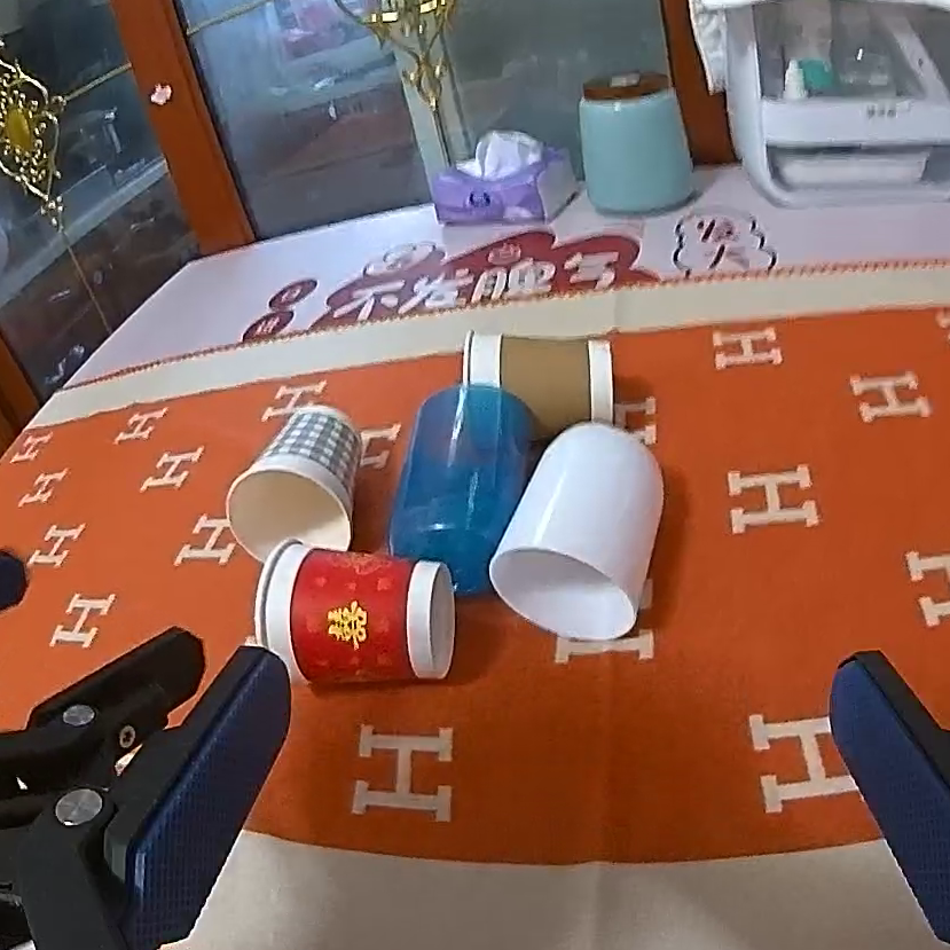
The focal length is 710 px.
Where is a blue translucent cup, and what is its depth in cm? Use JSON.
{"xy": [461, 486], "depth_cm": 34.0}
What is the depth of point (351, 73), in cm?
76.9
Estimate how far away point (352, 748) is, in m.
0.30
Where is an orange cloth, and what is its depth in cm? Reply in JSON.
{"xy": [929, 510], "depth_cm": 34.1}
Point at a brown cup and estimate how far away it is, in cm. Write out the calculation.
Location: (544, 370)
Edges: (538, 338), (538, 440)
Apparent size = 440 - 338 = 102 px
Physical size ≈ 6.0 cm
Depth = focal length * physical size / apparent size = 710 * 6.0 / 102 = 41.8 cm
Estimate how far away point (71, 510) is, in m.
0.49
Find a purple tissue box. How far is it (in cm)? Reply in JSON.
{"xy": [504, 188], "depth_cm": 71.4}
